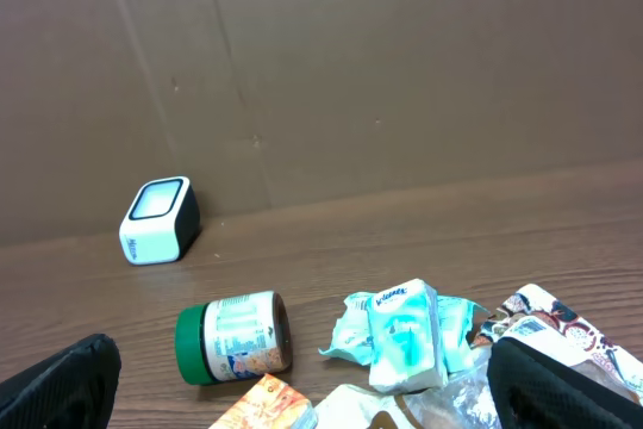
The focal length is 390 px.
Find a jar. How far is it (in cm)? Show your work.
Position in the image: (231, 331)
Edges: (224, 299), (239, 378)
Apparent size = √((239 − 224)² + (378 − 299)²) = 80 px
Physical size ≈ 6.3 cm
Distance = focal length × physical size / apparent size = 390 × 6.3 / 80 = 30.7 cm
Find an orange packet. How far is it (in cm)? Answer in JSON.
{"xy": [274, 406], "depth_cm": 27.1}
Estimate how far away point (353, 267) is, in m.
0.451
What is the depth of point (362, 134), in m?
0.587
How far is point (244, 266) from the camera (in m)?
0.506
